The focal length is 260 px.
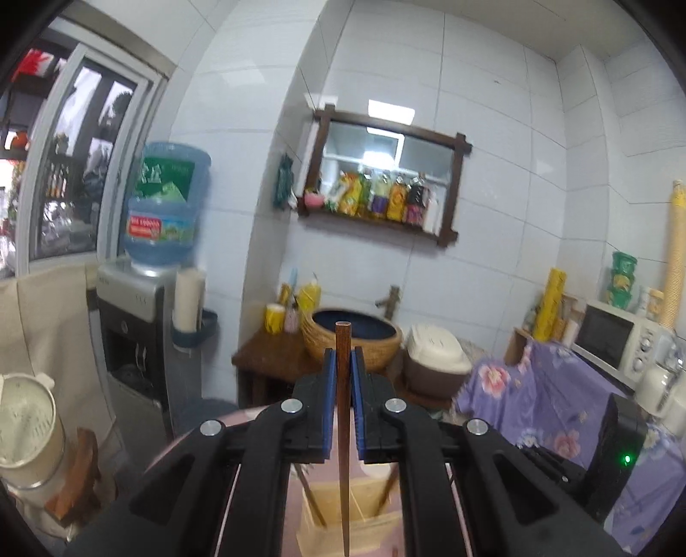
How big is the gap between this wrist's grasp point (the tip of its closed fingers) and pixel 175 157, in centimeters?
78.8

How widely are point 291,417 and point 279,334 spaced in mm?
1087

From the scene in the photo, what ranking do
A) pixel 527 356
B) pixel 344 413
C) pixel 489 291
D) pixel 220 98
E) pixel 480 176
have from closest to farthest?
pixel 344 413 → pixel 220 98 → pixel 527 356 → pixel 480 176 → pixel 489 291

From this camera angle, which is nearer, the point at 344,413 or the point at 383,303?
the point at 344,413

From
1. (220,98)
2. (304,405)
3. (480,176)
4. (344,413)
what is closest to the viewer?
(304,405)

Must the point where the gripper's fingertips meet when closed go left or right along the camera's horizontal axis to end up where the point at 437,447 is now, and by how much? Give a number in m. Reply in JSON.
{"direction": "right", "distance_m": 0.026}

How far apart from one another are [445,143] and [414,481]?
1.343 m

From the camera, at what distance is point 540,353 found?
0.951 metres

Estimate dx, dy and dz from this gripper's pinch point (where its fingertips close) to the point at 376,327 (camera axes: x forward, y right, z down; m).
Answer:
(0.987, 0.140, 0.136)

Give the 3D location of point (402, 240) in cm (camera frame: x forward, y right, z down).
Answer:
(120.1, 27.6, -22.5)

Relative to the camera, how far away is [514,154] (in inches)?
41.95

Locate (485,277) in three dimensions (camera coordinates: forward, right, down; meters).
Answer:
(1.202, 0.720, -0.053)

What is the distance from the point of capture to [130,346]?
0.655 meters

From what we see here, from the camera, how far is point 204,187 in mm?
811

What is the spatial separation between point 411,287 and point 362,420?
1.206 m

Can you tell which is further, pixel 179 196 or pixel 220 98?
pixel 220 98

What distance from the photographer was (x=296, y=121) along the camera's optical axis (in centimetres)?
92.4

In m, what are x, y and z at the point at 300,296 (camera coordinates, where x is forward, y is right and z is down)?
(1.199, -0.197, 0.039)

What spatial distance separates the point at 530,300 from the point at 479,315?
344 mm

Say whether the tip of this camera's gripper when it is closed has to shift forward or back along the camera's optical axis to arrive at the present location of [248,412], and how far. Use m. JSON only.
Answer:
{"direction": "forward", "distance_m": 0.446}

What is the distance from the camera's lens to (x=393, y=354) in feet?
3.024

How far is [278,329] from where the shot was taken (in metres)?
1.131

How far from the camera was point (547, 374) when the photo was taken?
0.856 metres

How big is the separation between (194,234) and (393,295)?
33.84 inches

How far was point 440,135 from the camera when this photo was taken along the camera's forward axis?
105.3cm

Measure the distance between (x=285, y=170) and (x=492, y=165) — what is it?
1.025 meters
